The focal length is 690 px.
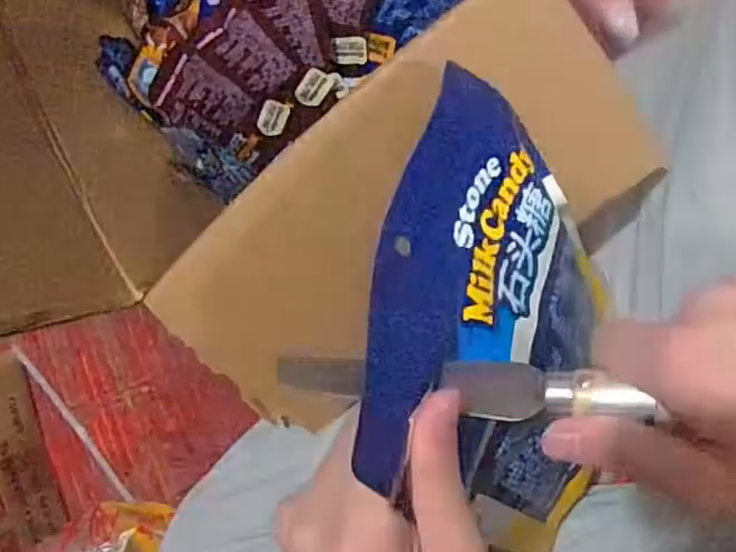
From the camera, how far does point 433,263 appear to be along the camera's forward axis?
0.903 feet

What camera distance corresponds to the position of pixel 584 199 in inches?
14.67

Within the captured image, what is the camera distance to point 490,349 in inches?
11.41

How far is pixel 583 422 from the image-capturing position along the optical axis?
0.24 m

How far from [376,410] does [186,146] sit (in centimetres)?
37.5

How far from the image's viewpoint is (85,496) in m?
0.73

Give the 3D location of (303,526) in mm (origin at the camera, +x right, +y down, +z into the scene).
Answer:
(-28, 88, 241)

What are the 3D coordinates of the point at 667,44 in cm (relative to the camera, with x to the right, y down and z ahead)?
(17.6, -15.0, 38.6)

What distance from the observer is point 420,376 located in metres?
0.25

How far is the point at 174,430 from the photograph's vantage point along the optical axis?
682mm

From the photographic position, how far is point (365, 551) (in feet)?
0.74

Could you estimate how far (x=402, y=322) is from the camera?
256mm

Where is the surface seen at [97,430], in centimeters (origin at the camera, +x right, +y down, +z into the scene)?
(-31.4, 15.4, 71.8)
